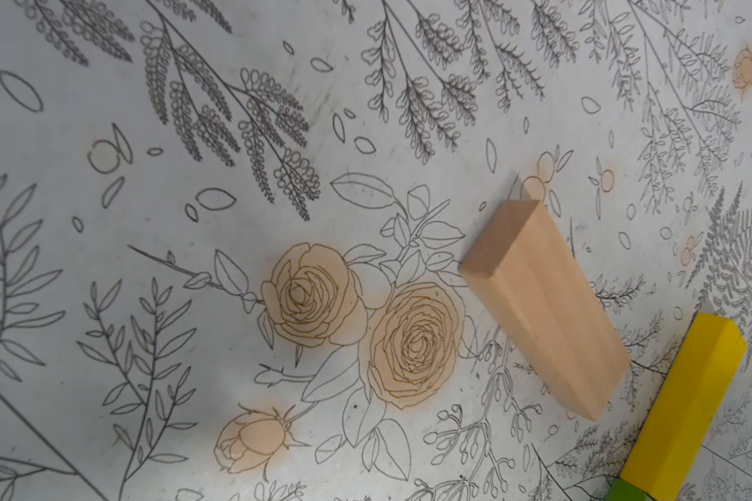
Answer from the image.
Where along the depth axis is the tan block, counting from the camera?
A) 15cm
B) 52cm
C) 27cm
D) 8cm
A)
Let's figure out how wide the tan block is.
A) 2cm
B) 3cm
B)
